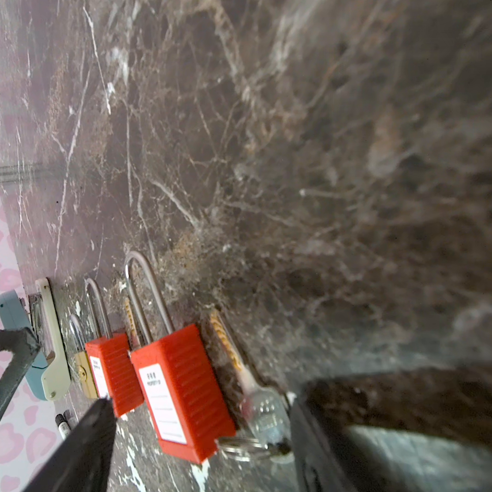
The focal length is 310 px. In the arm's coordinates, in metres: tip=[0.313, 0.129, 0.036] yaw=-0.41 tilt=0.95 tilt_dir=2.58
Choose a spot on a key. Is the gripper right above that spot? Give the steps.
Key: pixel (259, 411)
Spot straight below the gripper: (259, 375)
Error right in the picture ≈ 0.001 m
Error up in the picture ≈ -0.015 m
Picture right, in the arm's axes = (cos(yaw), sin(yaw)) = (cos(-0.41), sin(-0.41)) = (0.917, -0.399)
Picture up, in the arm's axes = (-sin(yaw), cos(yaw)) = (0.399, 0.917)
Move = error right · picture right + error up · picture up = 0.001 · (0.917, -0.399) + (-0.015) · (0.399, 0.917) = (-0.005, -0.014) m
New position = tip + move = (0.313, 0.129) + (-0.005, -0.014) = (0.308, 0.115) m
Length of the move = √((-0.005)² + (-0.014)²) = 0.015 m
Lined up (within 0.02 m)? 0.015 < 0.02, so yes
